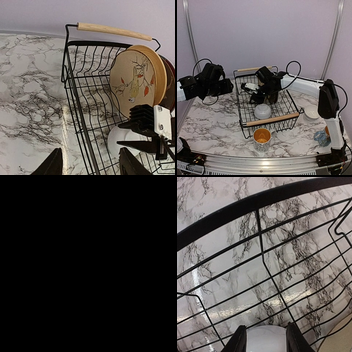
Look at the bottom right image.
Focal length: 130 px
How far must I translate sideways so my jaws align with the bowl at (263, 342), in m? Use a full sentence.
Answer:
Taken left-right from the claw, the bowl at (263, 342) is located 0.002 m left.
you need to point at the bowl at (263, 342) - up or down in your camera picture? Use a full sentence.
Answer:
To aim directly at the bowl at (263, 342), the end effector must shift, in its own camera frame, down.
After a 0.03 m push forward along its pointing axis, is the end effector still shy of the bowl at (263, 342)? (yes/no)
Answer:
Yes
